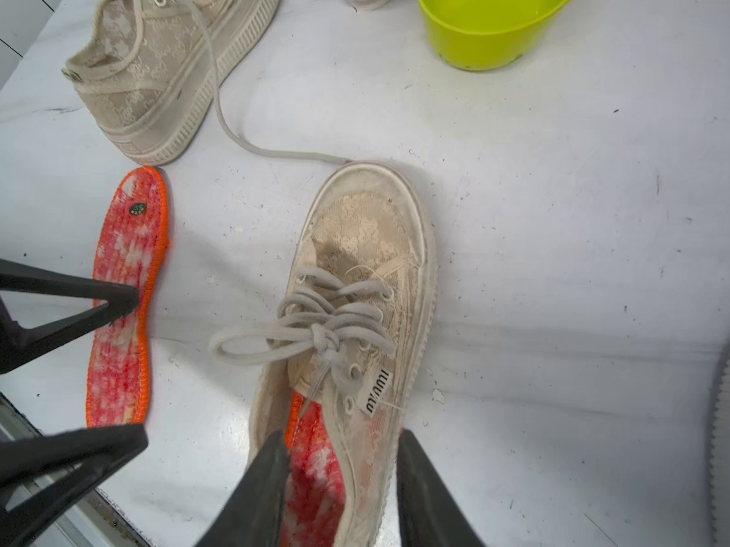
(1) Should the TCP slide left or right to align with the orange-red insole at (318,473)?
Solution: left
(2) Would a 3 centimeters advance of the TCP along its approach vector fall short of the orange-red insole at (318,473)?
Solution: yes
